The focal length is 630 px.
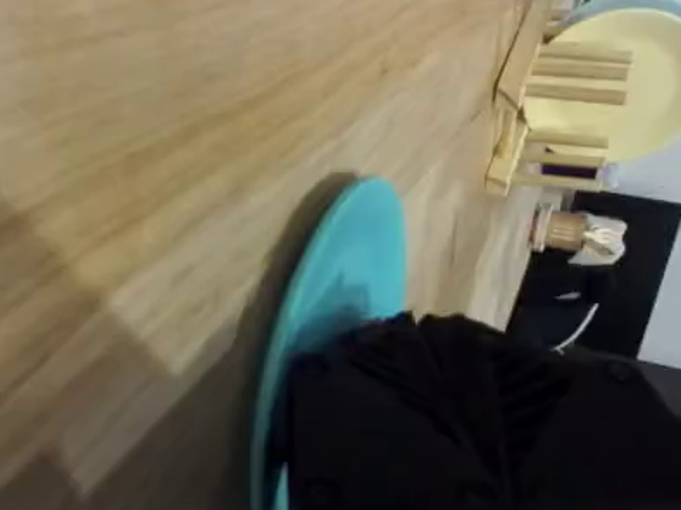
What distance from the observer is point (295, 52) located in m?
0.142

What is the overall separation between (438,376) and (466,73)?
7.76 inches

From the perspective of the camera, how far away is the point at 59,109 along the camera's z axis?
80 millimetres

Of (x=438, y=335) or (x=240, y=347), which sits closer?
(x=240, y=347)

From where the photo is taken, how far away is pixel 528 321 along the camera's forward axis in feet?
6.168

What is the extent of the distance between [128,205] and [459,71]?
0.236 m

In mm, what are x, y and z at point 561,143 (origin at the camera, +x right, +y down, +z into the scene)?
(159, -80, 482)

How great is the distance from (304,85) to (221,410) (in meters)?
0.078

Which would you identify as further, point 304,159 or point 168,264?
point 304,159

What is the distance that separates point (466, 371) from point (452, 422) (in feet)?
0.066

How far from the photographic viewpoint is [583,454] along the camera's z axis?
5.53 inches

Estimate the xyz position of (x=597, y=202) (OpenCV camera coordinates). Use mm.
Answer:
(890, -181, 2318)

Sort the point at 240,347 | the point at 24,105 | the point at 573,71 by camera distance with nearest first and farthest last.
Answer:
the point at 24,105
the point at 240,347
the point at 573,71

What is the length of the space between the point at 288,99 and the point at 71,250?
0.071m

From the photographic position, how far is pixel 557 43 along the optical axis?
1.439 ft

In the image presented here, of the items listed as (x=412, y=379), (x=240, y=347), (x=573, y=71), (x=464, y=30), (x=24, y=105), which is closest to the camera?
(x=24, y=105)

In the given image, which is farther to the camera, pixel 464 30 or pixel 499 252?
pixel 499 252

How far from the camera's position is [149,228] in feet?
0.337

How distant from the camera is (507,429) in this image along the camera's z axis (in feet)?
0.486

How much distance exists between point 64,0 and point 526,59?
385 mm

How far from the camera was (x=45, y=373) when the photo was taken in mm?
86

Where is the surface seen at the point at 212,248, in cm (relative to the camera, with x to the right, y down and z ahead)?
(-2.5, -0.1, 12.3)

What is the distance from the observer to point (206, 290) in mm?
124
